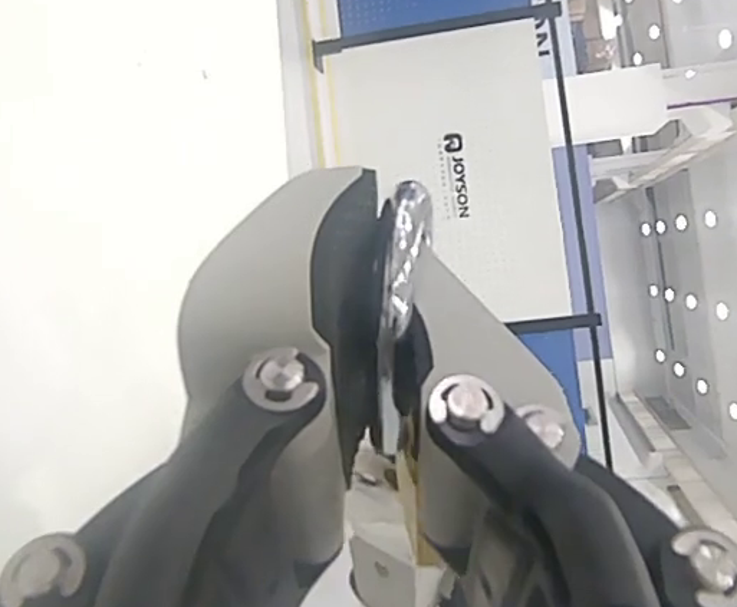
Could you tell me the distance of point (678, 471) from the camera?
23.271 feet

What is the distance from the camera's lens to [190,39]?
522 millimetres

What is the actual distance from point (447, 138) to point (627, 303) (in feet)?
15.950

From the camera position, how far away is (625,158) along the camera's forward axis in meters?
6.781

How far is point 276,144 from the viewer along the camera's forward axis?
2.342 feet

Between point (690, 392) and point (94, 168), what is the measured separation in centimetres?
795.5

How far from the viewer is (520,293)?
333.4 centimetres

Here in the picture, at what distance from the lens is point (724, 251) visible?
22.512 feet

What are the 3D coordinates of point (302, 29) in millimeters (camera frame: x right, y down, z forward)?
(-324, -1338, 3259)

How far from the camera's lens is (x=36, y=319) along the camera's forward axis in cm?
34.1

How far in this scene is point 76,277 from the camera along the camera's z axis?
0.373m

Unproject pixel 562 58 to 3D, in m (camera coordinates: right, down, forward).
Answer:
(0.938, -1.184, 3.191)

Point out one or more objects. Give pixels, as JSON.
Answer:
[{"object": "shackle", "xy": [398, 259]}]

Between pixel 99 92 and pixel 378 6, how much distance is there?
126.61 inches
